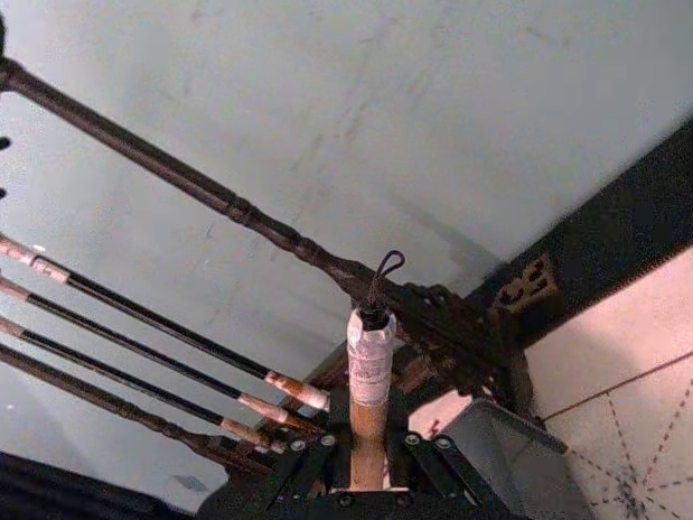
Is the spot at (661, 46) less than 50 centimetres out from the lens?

Yes

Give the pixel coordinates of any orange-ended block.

I can't see the orange-ended block here.

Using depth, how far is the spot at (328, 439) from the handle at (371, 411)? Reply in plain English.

Best guess: 1.7 centimetres.

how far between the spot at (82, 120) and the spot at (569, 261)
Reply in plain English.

About 30.1 centimetres, straight-line.

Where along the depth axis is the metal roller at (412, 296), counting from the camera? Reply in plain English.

I'd need a view that shows the metal roller, and this one doesn't.

